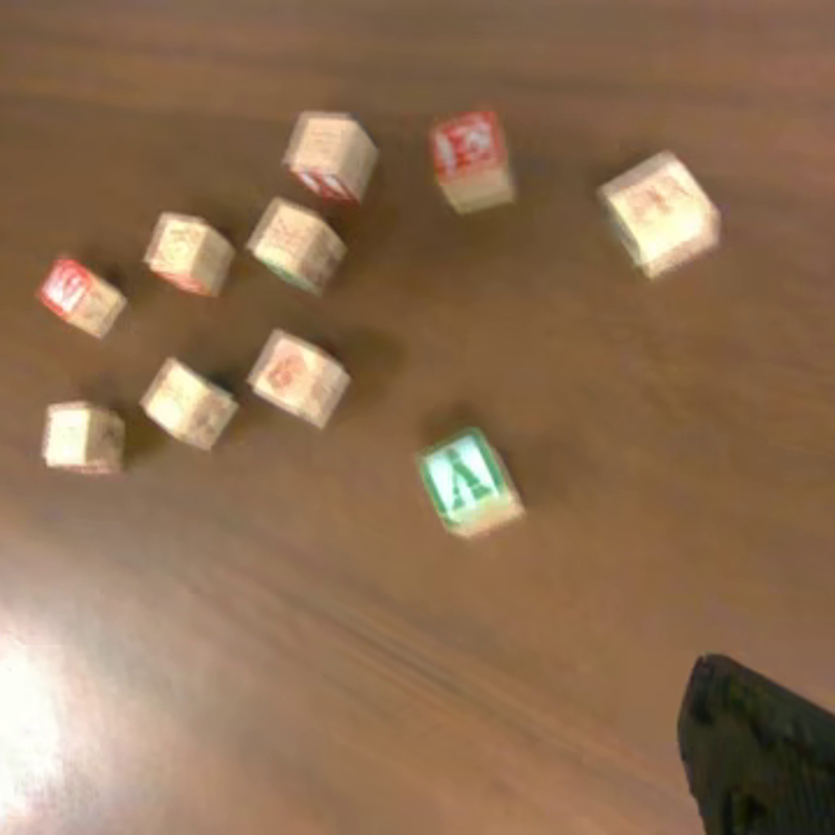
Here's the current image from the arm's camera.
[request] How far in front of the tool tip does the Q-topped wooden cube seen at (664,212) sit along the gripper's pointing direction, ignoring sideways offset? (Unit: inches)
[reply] 9.6 in
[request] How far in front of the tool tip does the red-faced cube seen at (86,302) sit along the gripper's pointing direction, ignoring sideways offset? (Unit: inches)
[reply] 14.0 in
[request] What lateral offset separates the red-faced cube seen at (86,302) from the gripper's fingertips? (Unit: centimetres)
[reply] 13.7 cm left
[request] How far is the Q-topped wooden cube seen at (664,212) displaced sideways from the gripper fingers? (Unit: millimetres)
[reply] 141 mm right
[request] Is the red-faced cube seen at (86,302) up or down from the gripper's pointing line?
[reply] down
